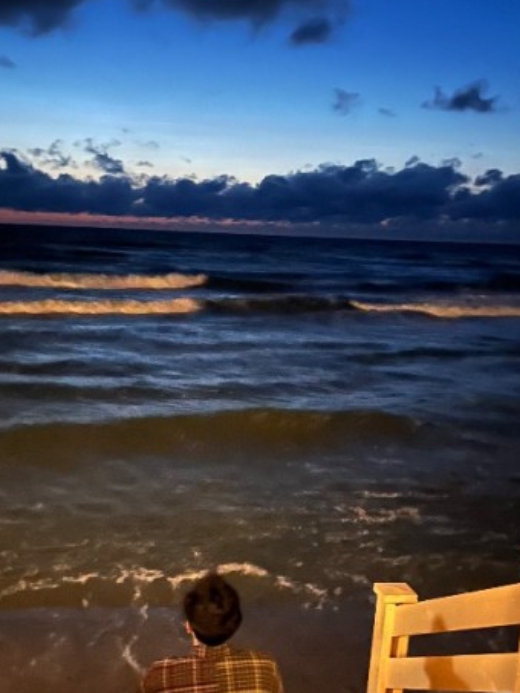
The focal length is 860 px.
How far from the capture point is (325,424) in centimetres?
1457

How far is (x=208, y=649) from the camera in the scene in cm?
294

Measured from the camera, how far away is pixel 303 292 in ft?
127

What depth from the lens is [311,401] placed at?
16.6 metres

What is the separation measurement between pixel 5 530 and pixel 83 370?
10362mm

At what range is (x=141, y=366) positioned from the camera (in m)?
20.6

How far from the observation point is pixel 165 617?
719 cm

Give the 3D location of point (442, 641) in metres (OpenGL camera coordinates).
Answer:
(1.53, -2.47, -7.11)

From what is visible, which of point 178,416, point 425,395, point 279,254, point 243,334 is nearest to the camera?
point 178,416

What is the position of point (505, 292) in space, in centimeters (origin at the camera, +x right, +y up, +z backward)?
(1226, 265, -4330)

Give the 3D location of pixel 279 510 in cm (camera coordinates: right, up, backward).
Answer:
(23, -195, -1017)

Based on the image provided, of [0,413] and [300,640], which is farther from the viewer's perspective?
[0,413]

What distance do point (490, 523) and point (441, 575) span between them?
1.83 m

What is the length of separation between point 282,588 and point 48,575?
2.18m

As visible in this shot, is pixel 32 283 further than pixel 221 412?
Yes

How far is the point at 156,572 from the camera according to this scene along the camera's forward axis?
8.14 m

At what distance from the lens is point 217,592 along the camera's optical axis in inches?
117

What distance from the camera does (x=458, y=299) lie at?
39.1m

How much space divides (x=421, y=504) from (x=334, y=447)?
2.97 m

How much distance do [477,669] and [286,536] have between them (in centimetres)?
598

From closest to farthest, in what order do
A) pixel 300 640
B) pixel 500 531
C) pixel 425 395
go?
pixel 300 640 < pixel 500 531 < pixel 425 395

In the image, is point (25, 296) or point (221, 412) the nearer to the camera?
point (221, 412)

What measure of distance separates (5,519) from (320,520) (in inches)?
139
